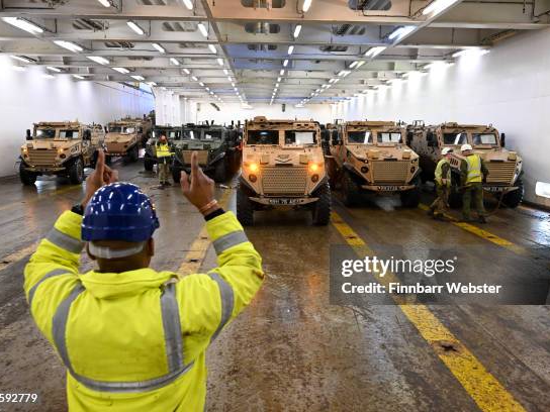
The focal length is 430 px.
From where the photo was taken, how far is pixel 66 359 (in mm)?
1290

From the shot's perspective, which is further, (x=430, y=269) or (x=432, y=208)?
(x=432, y=208)

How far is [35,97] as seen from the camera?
1798 centimetres

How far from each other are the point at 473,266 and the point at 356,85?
20.4 m

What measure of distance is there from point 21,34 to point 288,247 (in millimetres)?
10077

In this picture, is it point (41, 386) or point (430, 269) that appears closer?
point (41, 386)

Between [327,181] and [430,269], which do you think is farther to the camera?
[327,181]

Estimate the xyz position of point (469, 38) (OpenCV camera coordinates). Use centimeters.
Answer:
(585, -503, 1303)

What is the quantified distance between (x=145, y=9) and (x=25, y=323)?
7823 mm

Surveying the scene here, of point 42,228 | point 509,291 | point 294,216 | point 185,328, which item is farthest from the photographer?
point 294,216

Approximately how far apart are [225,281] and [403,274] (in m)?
4.58

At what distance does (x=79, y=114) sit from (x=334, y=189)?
598 inches

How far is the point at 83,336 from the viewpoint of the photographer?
125 centimetres

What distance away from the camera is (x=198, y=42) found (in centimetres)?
1211

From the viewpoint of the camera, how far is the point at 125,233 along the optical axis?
1.29m

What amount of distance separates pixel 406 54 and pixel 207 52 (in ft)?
23.1

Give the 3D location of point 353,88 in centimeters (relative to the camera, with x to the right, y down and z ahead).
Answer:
(477, -717, 2639)

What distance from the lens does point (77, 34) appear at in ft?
38.3

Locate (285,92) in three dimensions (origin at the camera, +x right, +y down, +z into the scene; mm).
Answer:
(762, -8159, 31064)

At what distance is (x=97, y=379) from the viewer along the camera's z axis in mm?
1298

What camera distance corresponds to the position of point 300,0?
9.25m

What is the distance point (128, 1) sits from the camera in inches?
375

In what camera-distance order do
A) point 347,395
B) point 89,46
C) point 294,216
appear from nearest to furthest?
point 347,395 < point 294,216 < point 89,46
